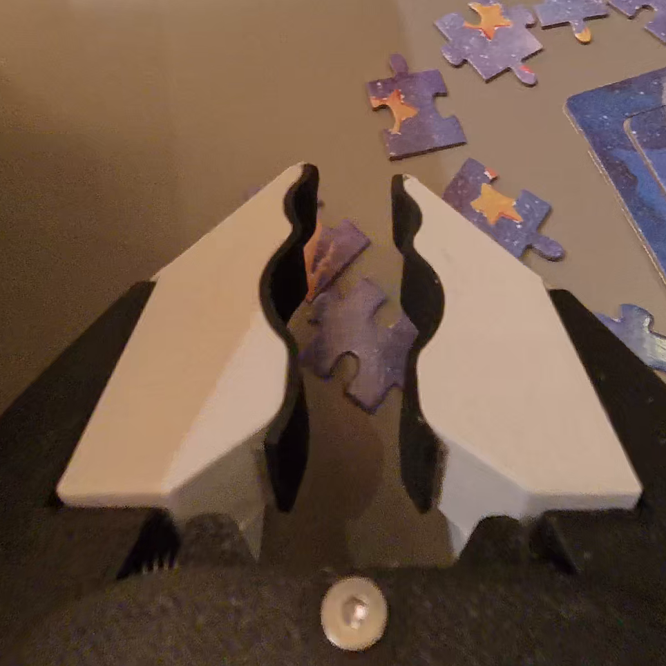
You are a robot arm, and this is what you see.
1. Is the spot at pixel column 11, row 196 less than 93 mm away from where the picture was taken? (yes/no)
no
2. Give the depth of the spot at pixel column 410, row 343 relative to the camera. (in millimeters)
165
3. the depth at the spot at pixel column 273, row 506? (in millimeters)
159
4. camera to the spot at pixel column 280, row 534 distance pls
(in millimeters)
158
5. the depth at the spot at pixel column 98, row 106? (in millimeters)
186
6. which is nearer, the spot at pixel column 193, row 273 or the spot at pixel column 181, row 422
spot at pixel column 181, row 422
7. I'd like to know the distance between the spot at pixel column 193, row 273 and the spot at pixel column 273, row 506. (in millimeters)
81
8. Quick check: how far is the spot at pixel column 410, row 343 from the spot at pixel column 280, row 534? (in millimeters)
61
